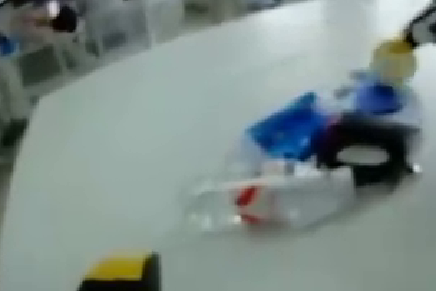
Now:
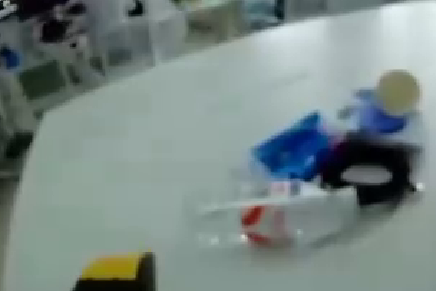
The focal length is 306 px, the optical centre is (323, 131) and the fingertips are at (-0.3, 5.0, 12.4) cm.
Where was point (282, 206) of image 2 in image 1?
[277, 187]
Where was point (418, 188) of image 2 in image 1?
[414, 169]
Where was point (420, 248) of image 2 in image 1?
[418, 230]
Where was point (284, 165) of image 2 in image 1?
[279, 145]
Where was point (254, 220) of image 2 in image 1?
[248, 201]
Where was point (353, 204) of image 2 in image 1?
[349, 184]
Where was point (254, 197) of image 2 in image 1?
[248, 177]
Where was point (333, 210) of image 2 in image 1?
[329, 190]
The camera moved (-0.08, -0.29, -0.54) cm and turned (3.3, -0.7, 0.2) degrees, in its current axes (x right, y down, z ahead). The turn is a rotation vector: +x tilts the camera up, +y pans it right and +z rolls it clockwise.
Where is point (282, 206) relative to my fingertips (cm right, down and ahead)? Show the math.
Same point in image 1: (277, 187)
Lens distortion: small
Without the rotation = (277, 187) rotated by (-3.3, 0.7, -0.2) degrees = (281, 205)
Disparity in x = 281 − 282 = -1 px, too small to triangulate
Estimated depth ≈ 27.8 cm
Right of the camera ≈ -3.8 cm
Down from the camera ≈ 7.1 cm
From the fingertips = (right, down, depth) − fingertips = (-3.8, 7.1, 27.8) − (-0.3, 5.0, 12.4) = (-3.5, 2.1, 15.4) cm
Between the fingers? no
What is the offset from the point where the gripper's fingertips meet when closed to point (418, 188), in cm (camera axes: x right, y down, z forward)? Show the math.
Same point in image 1: (414, 169)
Lens distortion: small
Without the rotation = (414, 169) rotated by (-3.3, 0.7, -0.2) degrees = (419, 187)
Disparity in x = 419 − 418 = 1 px, too small to triangulate
Estimated depth ≈ 33.9 cm
Right of the camera ≈ 11.0 cm
Down from the camera ≈ 6.7 cm
From the fingertips = (right, down, depth) − fingertips = (11.0, 6.7, 33.9) − (-0.3, 5.0, 12.4) = (11.3, 1.7, 21.5) cm
Between the fingers? no
